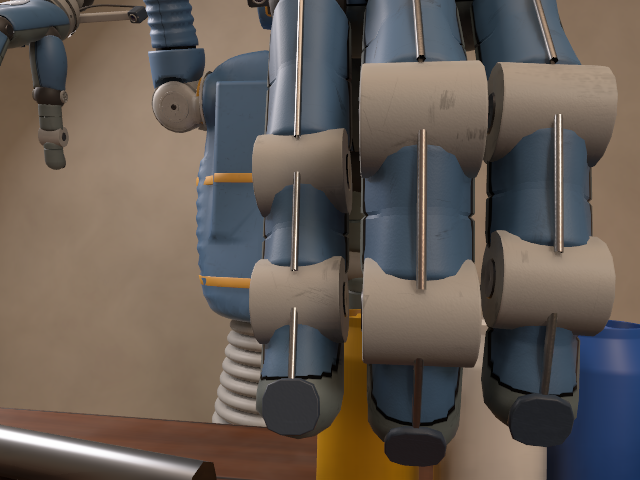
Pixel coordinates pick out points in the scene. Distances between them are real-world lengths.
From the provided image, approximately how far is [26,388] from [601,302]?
9.472ft

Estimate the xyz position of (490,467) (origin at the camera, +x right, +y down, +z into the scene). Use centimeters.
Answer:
(6.3, 8.4, 19.0)

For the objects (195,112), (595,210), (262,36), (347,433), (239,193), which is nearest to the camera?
(347,433)

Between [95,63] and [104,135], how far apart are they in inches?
14.13

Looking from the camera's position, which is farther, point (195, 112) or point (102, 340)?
point (102, 340)

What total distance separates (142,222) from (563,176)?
8.155 feet

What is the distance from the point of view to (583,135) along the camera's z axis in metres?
0.12

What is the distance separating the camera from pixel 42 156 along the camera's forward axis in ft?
8.27

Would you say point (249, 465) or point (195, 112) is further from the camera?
point (195, 112)

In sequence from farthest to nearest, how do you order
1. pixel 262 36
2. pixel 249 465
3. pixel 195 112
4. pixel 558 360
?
pixel 262 36, pixel 195 112, pixel 249 465, pixel 558 360

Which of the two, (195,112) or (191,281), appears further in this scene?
(191,281)

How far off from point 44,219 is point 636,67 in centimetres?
277.2

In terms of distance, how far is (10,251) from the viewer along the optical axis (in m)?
2.52

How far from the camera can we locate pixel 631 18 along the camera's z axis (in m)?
2.17

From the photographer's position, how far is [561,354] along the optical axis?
0.394 feet

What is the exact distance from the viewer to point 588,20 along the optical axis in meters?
2.20

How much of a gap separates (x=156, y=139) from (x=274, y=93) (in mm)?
2437

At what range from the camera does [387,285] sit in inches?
4.48

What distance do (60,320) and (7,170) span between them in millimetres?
793

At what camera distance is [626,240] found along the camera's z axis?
7.041 feet

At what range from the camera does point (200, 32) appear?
7.982 feet

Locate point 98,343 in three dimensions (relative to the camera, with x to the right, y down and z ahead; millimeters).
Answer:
(-1055, 493, 2446)

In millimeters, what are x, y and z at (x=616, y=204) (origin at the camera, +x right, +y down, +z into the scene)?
(1245, -149, 2156)
